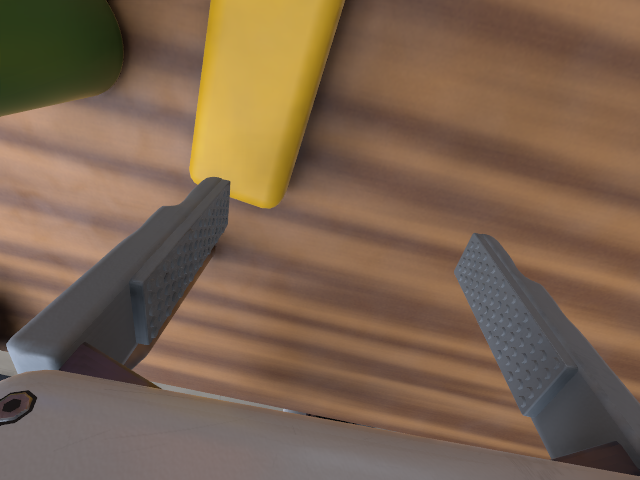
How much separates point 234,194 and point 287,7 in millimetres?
92

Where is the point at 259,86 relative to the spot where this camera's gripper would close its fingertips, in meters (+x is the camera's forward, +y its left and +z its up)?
(0.007, 0.040, 0.066)

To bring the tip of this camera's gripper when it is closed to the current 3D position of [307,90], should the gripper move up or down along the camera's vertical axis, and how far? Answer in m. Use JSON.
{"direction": "up", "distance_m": 0.065}

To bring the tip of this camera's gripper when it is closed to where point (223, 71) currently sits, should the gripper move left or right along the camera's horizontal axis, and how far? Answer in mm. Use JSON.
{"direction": "left", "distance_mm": 56}

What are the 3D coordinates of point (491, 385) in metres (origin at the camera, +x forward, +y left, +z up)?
(0.289, -0.149, -0.127)

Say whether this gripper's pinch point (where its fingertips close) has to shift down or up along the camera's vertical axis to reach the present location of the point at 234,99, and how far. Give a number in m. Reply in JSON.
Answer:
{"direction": "up", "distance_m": 0.062}

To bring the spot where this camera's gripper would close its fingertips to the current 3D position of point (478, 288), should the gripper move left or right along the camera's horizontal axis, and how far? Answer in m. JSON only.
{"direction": "right", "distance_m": 0.050}

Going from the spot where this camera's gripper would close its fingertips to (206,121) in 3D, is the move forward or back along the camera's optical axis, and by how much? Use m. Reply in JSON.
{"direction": "forward", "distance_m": 0.018}

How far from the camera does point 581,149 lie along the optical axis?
0.598 feet

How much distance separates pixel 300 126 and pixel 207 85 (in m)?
0.047

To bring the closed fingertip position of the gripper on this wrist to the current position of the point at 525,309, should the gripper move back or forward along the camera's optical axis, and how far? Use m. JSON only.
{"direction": "back", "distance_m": 0.044}

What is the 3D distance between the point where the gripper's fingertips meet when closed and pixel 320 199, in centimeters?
7.1

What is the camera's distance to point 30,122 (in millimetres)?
204

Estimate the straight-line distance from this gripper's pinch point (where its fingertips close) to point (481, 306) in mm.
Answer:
61

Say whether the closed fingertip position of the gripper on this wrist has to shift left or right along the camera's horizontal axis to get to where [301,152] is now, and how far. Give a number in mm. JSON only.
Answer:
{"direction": "left", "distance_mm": 23}

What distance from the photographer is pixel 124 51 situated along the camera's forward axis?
7.02 inches

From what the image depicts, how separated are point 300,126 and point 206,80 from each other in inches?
1.89

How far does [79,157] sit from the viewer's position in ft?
0.699

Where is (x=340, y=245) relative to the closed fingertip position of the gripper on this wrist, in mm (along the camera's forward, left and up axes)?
(83, -2, -9)

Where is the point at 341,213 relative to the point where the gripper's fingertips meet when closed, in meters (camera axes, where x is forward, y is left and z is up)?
(0.071, -0.002, 0.012)
